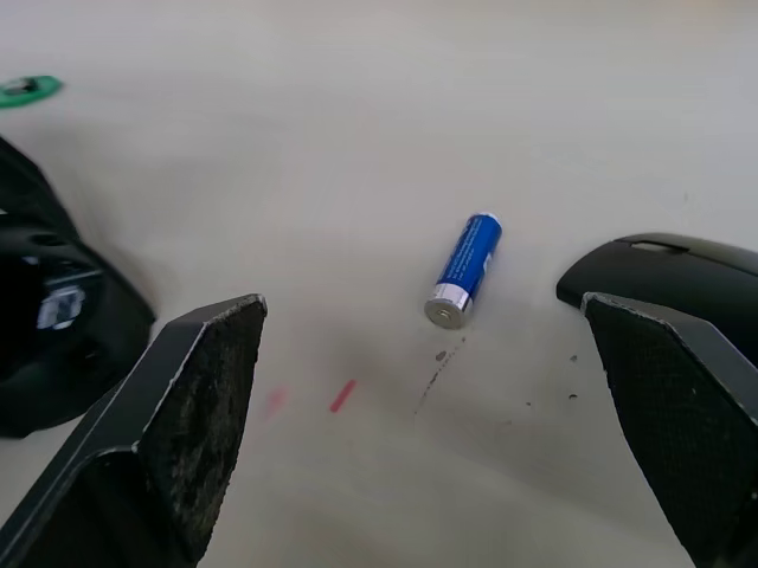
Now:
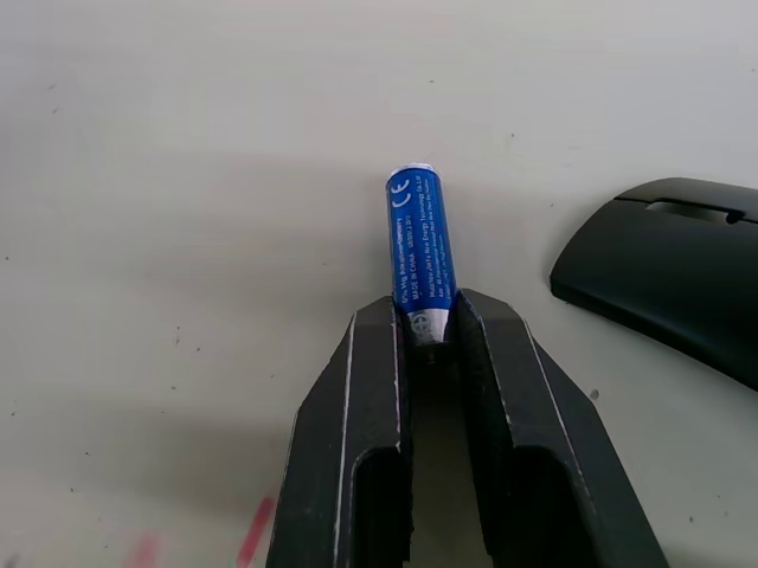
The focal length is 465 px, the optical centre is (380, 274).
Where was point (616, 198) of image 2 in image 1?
[615, 240]
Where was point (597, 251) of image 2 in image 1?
[592, 271]
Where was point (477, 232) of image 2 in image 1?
[511, 253]
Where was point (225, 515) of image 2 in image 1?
[325, 386]
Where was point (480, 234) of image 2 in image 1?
[512, 255]
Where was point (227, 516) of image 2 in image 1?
[327, 387]
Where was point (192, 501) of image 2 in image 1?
[307, 376]
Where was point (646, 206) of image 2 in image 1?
[631, 245]
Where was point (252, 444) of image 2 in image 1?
[346, 352]
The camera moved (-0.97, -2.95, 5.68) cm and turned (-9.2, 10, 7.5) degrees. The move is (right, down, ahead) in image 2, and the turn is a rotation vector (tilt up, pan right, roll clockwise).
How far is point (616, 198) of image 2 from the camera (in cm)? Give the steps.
In image 1: (615, 240)
Lens distortion: small
With the camera's turn undone = (615, 240) rotated by (9.2, -10, -7.5) degrees = (515, 144)
Shift in x = 515 - 616 = -101 px
Pixels from centre = 515 - 380 = 135 px
Depth = (focal length × move right - pixels from centre × move ahead) / shift = (465 × (-0.97) - 135 × 5.68) / (-101) = (-451.05 - 766.8) / (-101) = -1217.85 / (-101) = 12.1 cm
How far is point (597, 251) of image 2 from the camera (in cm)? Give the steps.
In image 1: (592, 271)
Lens distortion: small
With the camera's turn undone = (592, 271) rotated by (9.2, -10, -7.5) degrees = (496, 177)
Shift in x = 496 - 597 = -101 px
Pixels from centre = 496 - 380 = 116 px
Depth = (focal length × move right - pixels from centre × move ahead) / shift = (465 × (-0.97) - 116 × 5.68) / (-101) = (-451.05 - 658.88) / (-101) = -1109.93 / (-101) = 11.0 cm
